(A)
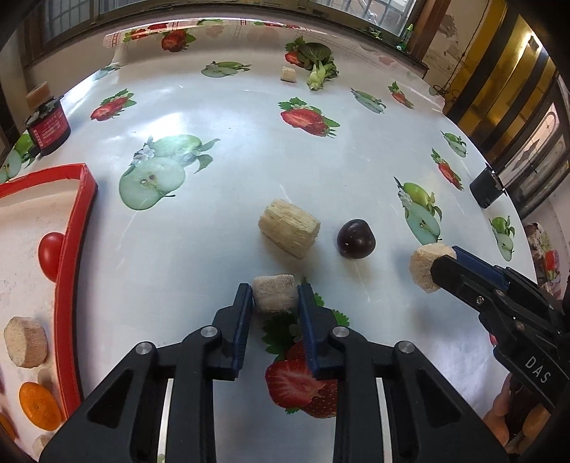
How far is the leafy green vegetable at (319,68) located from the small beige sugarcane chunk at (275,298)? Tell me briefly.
roughly 38.2 cm
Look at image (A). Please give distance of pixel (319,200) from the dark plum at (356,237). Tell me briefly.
About 5.1 cm, straight-line.
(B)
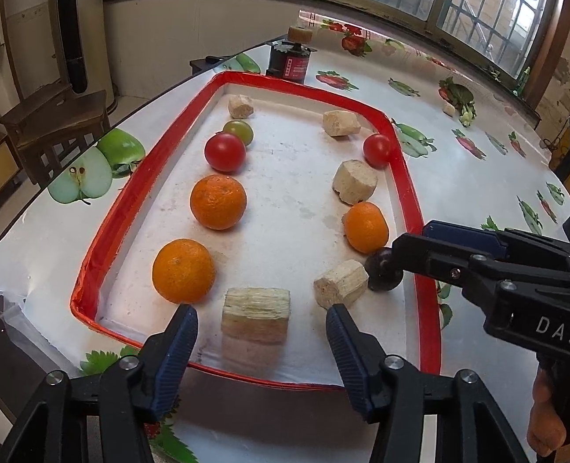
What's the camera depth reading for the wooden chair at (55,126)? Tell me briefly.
Maybe 65.1 cm.
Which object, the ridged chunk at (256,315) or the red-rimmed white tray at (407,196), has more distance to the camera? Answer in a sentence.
The red-rimmed white tray sits farther back.
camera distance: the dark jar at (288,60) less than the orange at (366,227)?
No.
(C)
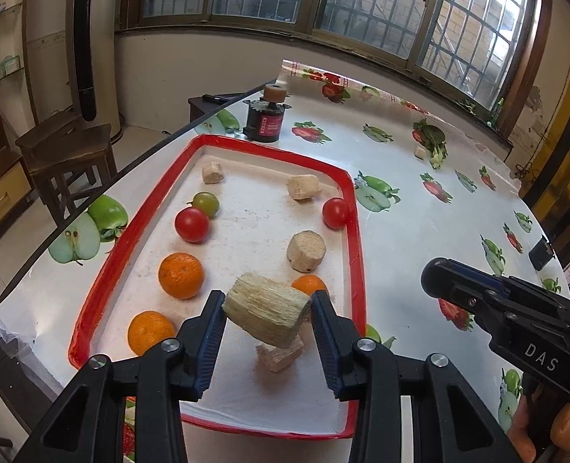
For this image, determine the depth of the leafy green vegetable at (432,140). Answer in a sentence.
The camera is 55.9 cm from the leafy green vegetable at (432,140).
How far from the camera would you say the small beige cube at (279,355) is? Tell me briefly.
Close to 15.6 cm.
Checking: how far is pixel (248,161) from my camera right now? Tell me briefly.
Depth: 32.5 cm.
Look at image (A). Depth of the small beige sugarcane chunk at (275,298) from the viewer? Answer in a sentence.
It's roughly 11.1 cm from the lens.
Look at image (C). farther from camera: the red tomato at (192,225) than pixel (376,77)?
No.
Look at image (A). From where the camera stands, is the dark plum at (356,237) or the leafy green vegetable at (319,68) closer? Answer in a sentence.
The dark plum is nearer.
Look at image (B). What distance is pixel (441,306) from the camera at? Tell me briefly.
About 18.2 cm from the camera.
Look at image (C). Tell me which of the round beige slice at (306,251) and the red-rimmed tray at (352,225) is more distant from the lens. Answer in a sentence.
The red-rimmed tray is the farther one.
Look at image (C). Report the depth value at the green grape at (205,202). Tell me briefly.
23.6 cm, roughly.
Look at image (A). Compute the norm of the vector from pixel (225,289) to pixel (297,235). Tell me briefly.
About 5.5 cm, straight-line.
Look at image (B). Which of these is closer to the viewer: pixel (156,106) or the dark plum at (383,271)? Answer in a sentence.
The dark plum at (383,271) is in front.
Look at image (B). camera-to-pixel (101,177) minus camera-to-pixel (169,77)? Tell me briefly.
Around -133.3 cm, I think.
